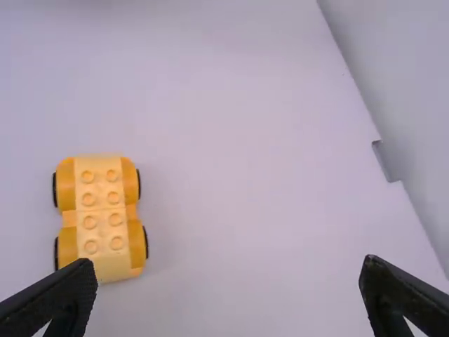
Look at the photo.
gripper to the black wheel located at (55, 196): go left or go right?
left

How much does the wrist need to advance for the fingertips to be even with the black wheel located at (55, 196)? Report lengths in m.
0.098

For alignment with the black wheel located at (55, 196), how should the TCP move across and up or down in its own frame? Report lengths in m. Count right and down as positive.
[-0.124, 0.029]

